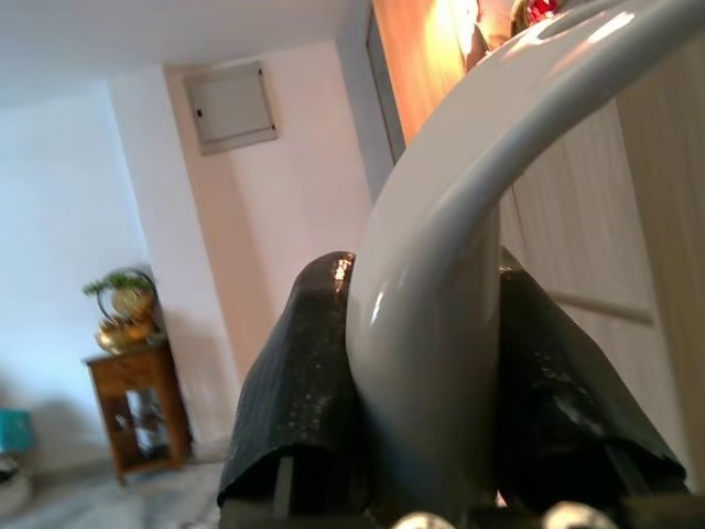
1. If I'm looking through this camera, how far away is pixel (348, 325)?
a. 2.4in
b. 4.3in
a
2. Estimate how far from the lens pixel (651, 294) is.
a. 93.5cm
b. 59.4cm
b
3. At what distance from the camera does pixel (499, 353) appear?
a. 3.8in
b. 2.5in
b
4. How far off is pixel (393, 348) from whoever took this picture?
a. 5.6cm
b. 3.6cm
a
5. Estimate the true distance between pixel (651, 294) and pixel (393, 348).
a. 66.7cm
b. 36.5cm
a
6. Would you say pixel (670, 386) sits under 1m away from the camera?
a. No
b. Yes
b
